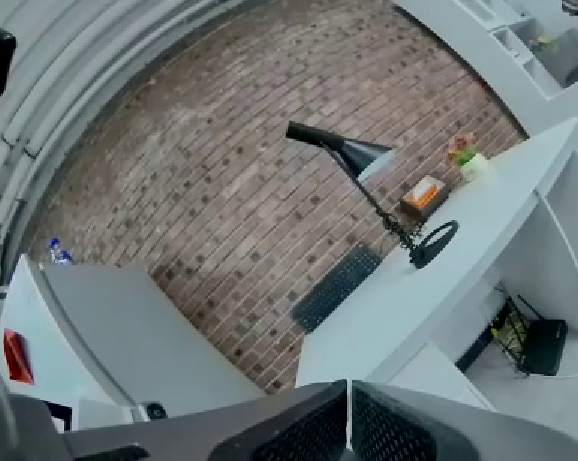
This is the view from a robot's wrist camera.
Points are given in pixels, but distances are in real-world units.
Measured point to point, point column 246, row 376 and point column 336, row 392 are 968 mm apart.
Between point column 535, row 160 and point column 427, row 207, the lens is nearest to point column 535, row 160.
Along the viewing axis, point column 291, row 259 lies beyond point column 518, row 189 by 602 mm.
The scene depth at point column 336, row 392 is 83 mm.
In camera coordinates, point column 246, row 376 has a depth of 861 mm.
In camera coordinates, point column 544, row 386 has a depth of 344 mm.
